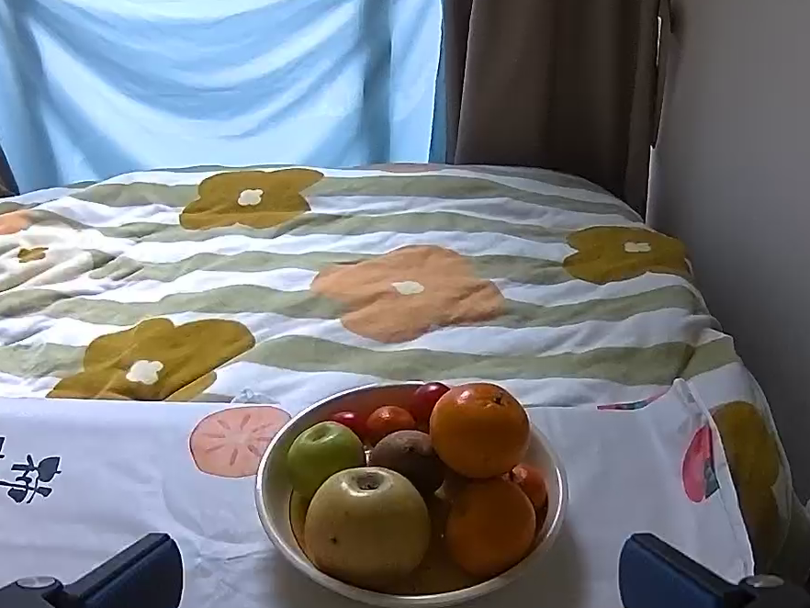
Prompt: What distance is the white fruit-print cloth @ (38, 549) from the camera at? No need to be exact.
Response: 42cm

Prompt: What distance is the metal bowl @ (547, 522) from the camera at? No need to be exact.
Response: 41cm

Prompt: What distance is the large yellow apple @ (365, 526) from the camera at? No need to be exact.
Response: 37cm

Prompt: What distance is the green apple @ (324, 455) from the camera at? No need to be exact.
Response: 43cm

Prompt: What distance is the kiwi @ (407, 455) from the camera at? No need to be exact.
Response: 41cm

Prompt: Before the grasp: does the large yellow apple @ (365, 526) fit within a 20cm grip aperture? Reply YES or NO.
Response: YES

